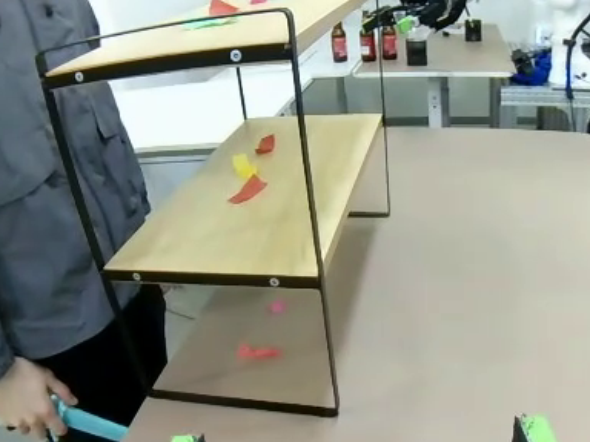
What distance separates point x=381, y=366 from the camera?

55.6 cm

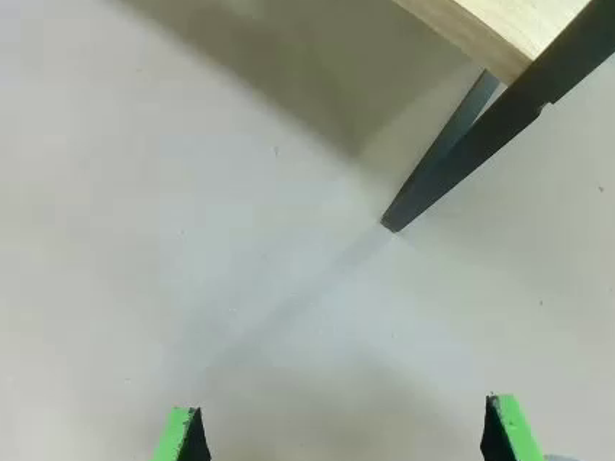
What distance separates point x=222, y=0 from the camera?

29.0 cm

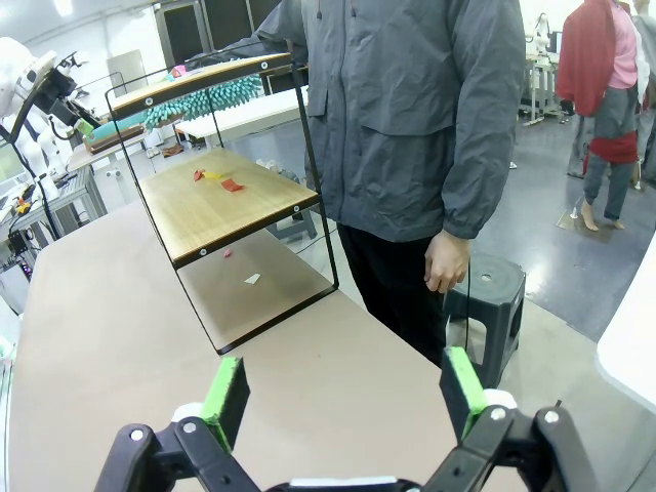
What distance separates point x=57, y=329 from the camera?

58.0 cm

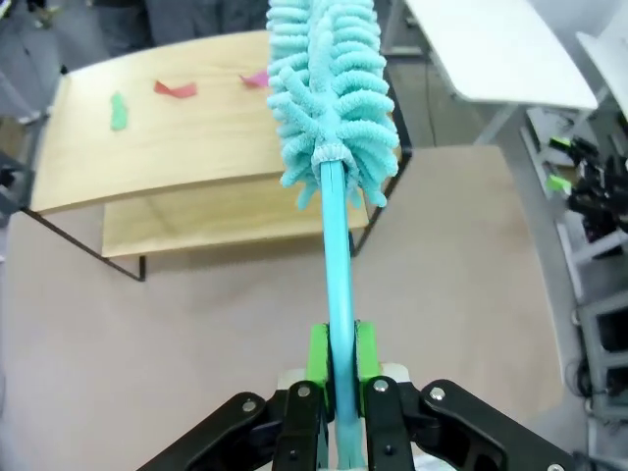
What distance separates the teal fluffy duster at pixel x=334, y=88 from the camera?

13.4 cm

